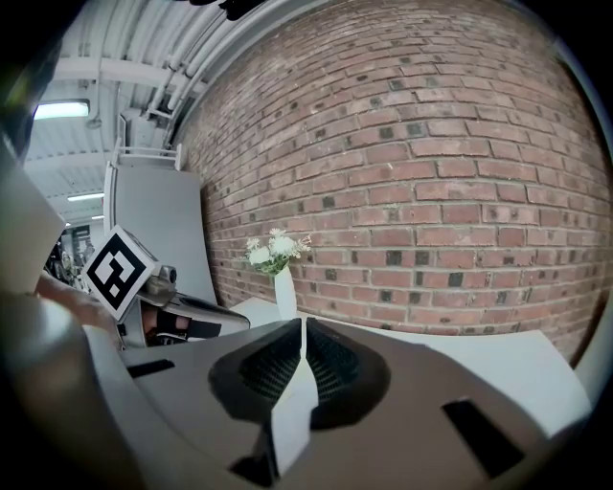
Q1. What distance separates point (299, 315) from the camera? No need to be exact. Reply in plain English.
A1. About 52 cm from the camera.

Q2. What's the camera depth reading for point (366, 297)? No need to be exact. Reply in plain English.
A2. I'd say 41 cm.

Q3. Give me the range from the camera to point (307, 226). No need to be exact. Reply in plain English.
A3. Point (307, 226) sits about 48 cm away.

Q4. How far is point (338, 204) from where the picture was taken? No need to be exact. Reply in plain English.
A4. The depth is 42 cm.

Q5. Camera-to-point (292, 273) range? No need to be exact. Reply in plain English.
A5. About 55 cm from the camera.

